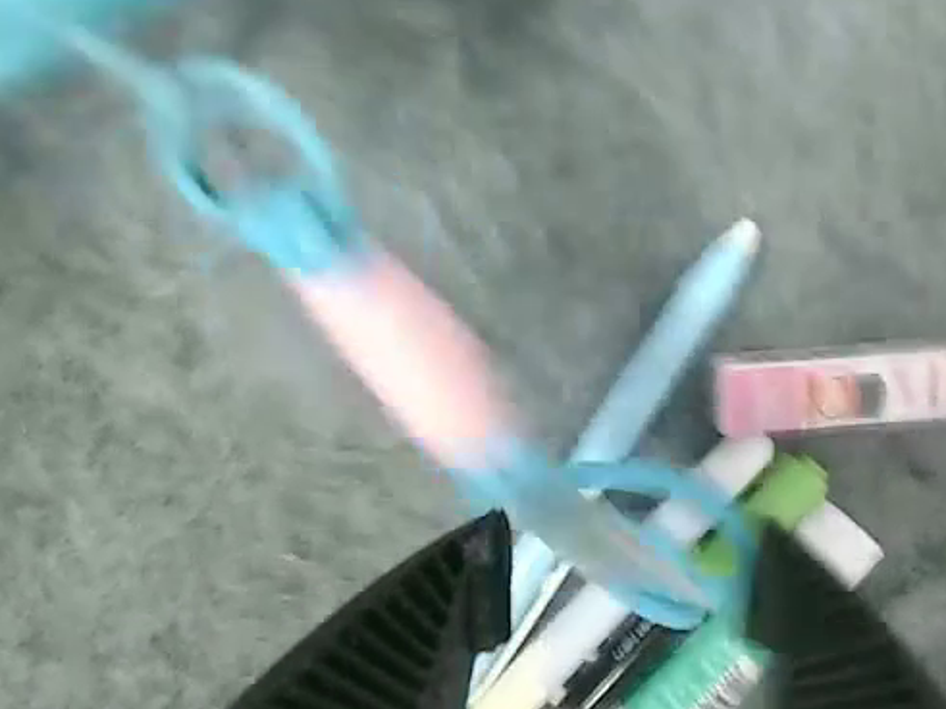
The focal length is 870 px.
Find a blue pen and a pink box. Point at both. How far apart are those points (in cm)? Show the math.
Blue pen: at (708, 289), depth ≈ 19.6 cm
Pink box: at (858, 386), depth ≈ 19.4 cm
Difference across the image ≈ 4.0 cm
Depth difference = 19.6 - 19.4 = 0.2 cm
Distance = sqrt(difference across the image^2 + depth difference^2) = sqrt(4.0^2 + 0.2^2) = 4.0 cm
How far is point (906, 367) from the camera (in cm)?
19.5
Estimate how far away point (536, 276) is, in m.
0.195
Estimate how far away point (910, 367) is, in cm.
19.5
